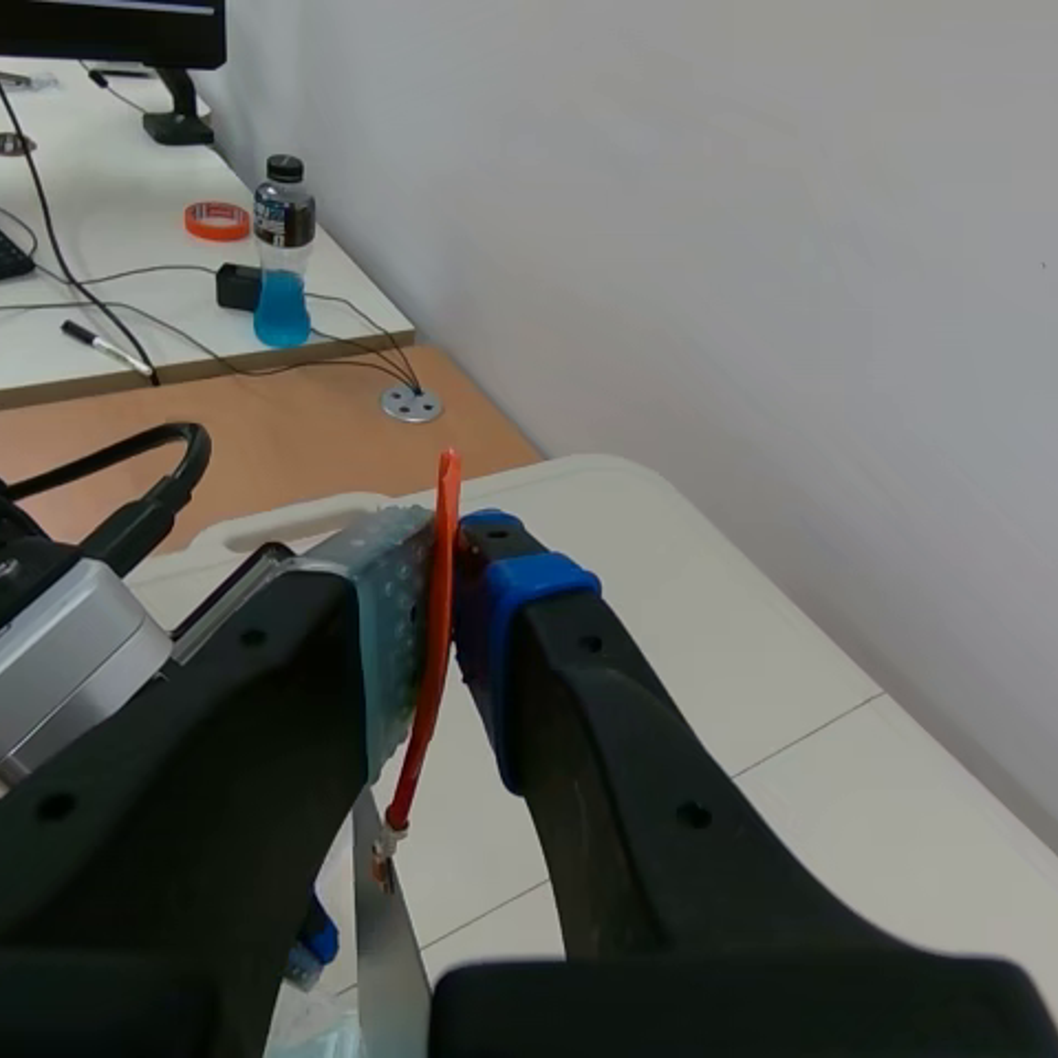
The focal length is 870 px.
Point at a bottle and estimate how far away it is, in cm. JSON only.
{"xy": [285, 210], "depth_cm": 95.8}
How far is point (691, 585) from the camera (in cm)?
58.8
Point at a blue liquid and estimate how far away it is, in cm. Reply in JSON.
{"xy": [281, 318], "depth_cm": 106.3}
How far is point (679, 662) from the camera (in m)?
0.534
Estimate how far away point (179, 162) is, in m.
1.406
